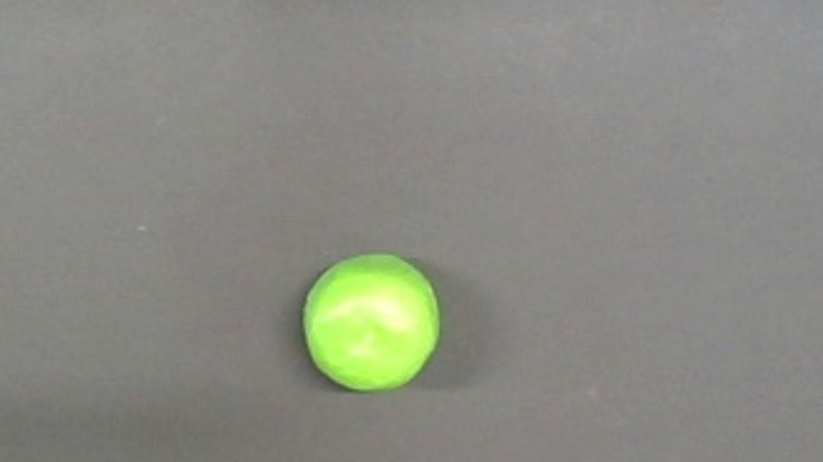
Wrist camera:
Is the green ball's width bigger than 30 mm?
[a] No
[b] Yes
[b]

